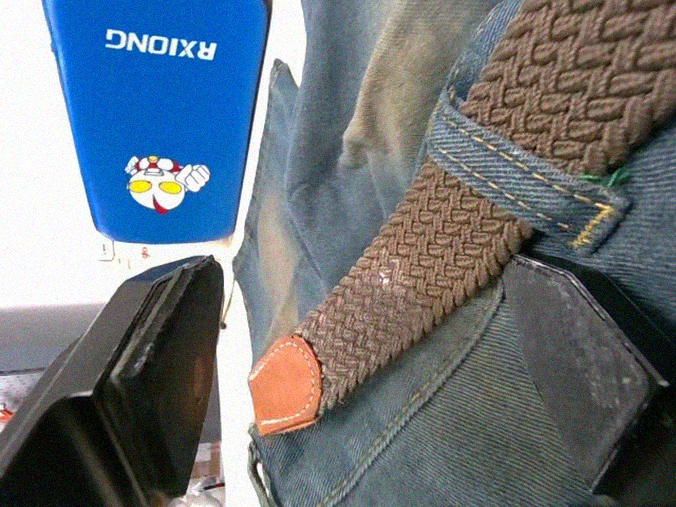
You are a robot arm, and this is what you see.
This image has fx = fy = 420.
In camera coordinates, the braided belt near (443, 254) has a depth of 4 in.
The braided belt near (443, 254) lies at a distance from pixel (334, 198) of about 3 in.
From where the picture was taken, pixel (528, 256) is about 4 in away.
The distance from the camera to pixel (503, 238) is 4 in.
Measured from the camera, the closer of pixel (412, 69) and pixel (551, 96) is pixel (551, 96).
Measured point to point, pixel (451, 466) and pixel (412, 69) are 4 in apart.
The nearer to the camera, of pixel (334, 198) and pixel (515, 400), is pixel (515, 400).
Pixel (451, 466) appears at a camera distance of 4 in.
